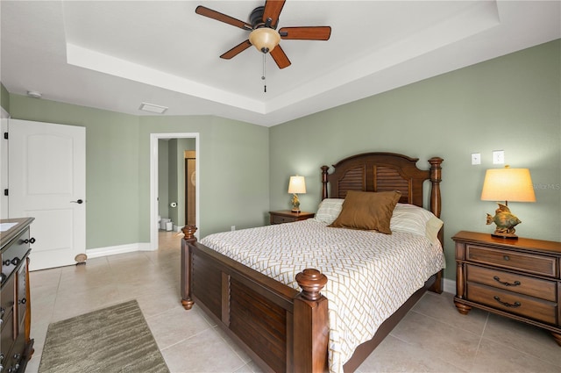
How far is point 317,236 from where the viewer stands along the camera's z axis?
2336mm

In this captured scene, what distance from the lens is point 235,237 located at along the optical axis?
226cm

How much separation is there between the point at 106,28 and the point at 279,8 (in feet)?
5.44

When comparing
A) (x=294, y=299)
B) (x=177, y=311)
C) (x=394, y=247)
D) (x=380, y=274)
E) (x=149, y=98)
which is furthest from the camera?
(x=149, y=98)

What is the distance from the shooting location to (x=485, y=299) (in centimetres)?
206

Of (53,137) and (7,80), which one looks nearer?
(7,80)

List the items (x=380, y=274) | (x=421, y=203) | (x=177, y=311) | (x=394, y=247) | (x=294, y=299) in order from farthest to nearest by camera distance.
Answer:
(x=421, y=203) > (x=177, y=311) > (x=394, y=247) > (x=380, y=274) > (x=294, y=299)

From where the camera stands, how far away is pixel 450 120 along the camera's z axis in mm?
2664

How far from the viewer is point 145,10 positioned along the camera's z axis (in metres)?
2.01

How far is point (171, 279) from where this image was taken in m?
2.99

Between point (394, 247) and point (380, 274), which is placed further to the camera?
point (394, 247)

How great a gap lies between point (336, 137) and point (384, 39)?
1545 millimetres

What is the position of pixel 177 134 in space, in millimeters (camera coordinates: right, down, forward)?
(-1826, -917, 4328)

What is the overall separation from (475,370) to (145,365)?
6.80 feet

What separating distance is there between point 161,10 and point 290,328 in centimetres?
252

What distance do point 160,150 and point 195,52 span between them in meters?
4.48

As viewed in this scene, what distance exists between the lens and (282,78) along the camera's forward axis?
3.29 meters

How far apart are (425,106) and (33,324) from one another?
4356 mm

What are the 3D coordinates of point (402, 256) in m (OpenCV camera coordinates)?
(0.92, 0.53, 1.85)

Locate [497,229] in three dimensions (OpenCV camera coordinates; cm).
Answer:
(195, 39, 219)

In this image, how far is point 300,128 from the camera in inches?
174

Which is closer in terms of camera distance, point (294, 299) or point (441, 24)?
point (294, 299)

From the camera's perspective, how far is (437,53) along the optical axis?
229 cm
